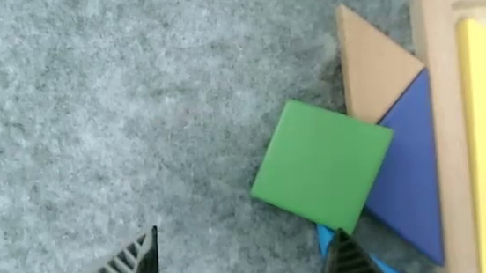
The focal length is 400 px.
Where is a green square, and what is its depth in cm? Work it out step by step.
Location: (323, 166)
Opposite edges: (269, 141), (373, 184)
Size in the image = √((373 − 269)² + (184 − 141)²) = 113 px
Actual size ≈ 3.5 cm
Distance from the camera = focal length × actual size / size in the image = 400 × 3.5 / 113 = 12.4 cm
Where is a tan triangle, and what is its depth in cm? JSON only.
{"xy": [371, 64], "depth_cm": 13.3}
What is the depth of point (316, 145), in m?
0.126
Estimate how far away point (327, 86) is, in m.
0.139
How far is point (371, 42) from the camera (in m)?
0.132
